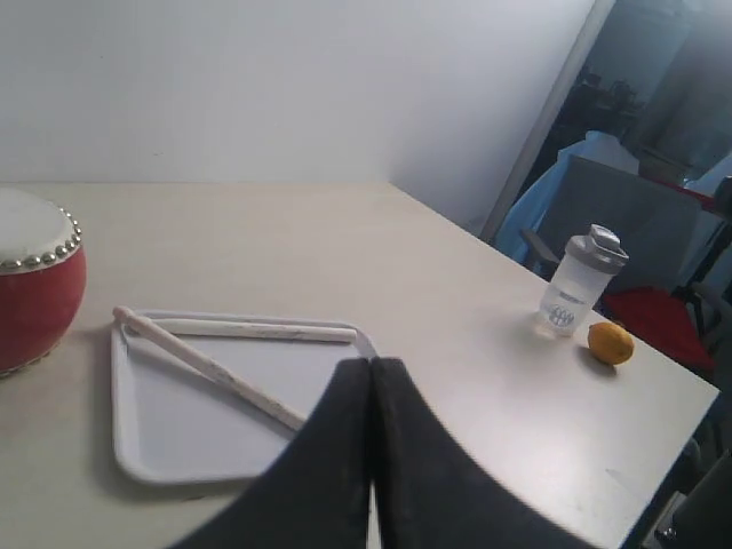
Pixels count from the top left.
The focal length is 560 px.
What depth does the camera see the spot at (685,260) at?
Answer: 1.734 m
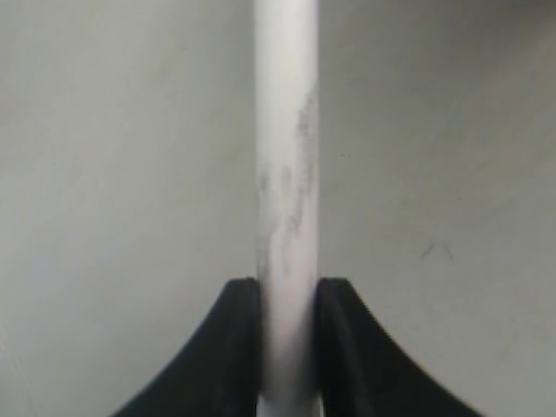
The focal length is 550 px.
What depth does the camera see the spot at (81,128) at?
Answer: 0.387 m
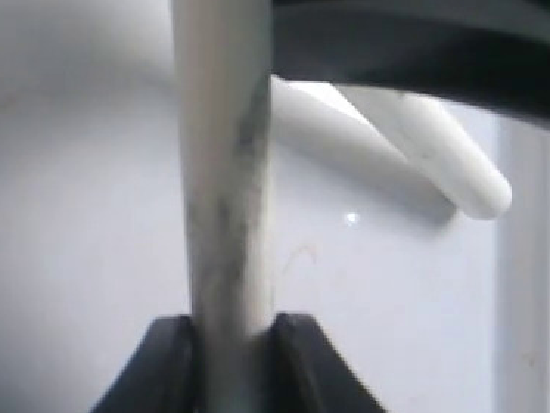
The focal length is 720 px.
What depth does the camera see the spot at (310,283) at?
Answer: 0.170 m
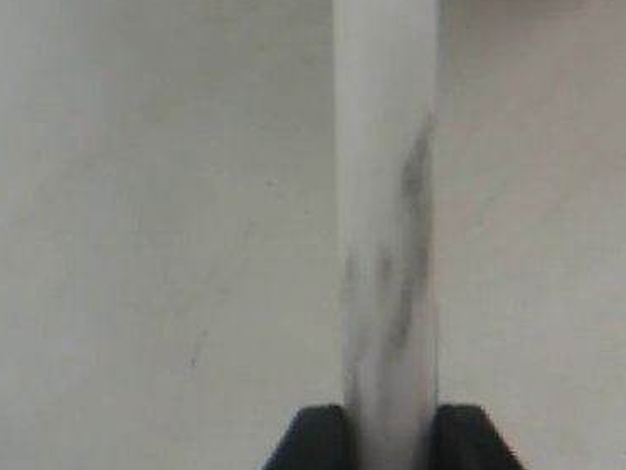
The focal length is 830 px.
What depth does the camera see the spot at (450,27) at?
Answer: 0.218 m
